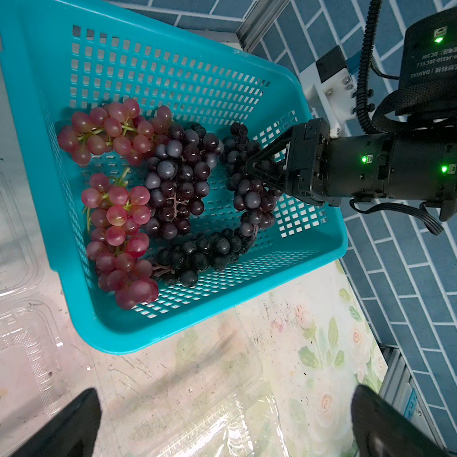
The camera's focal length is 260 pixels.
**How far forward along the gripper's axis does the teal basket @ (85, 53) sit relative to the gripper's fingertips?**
Moving straight along its axis, the tool tip reaches the level of the teal basket @ (85, 53) after 8.4 in.

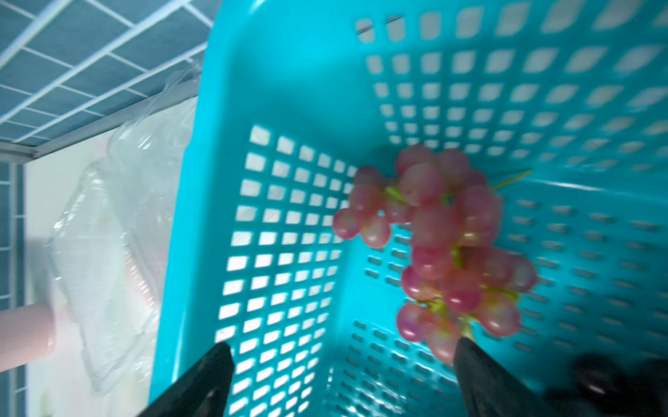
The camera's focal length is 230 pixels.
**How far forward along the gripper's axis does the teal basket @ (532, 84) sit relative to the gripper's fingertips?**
Moving straight along its axis, the tool tip reaches the level of the teal basket @ (532, 84) after 1.4 in.

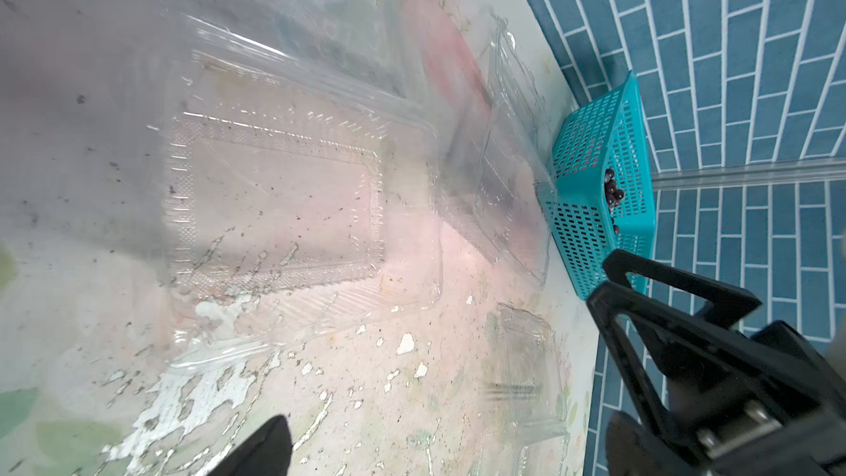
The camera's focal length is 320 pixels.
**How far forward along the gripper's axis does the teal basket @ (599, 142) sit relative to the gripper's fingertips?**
Moving straight along its axis, the tool tip reaches the level of the teal basket @ (599, 142) after 15.4 in.

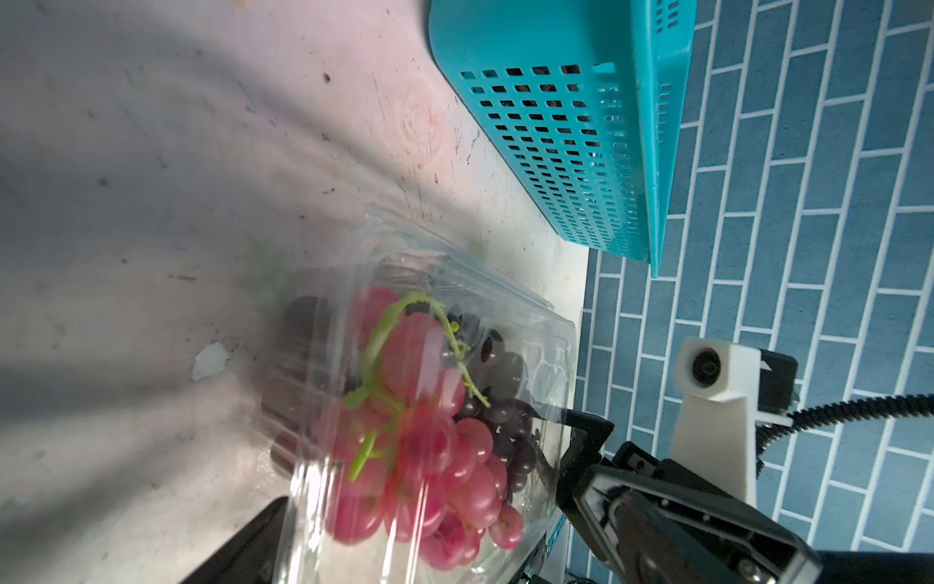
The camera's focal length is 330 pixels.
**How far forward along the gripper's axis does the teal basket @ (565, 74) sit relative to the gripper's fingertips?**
Moving straight along its axis, the tool tip reaches the level of the teal basket @ (565, 74) after 4.2 in.

